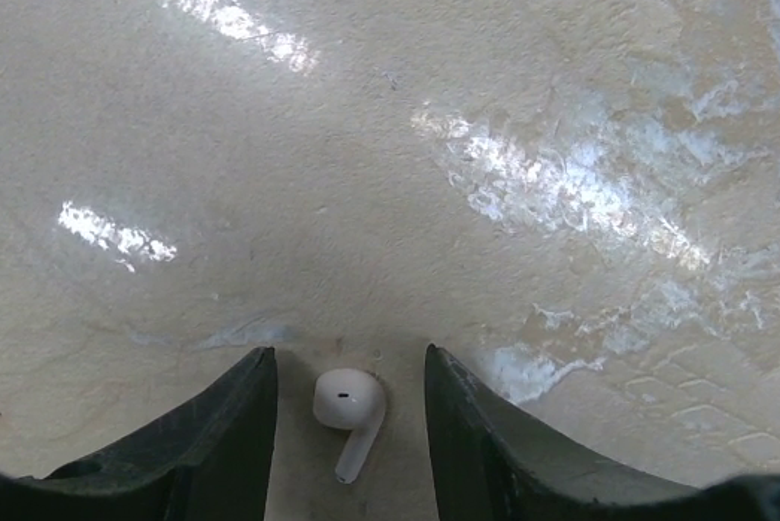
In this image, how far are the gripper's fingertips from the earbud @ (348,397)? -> Roughly 0.4 in.
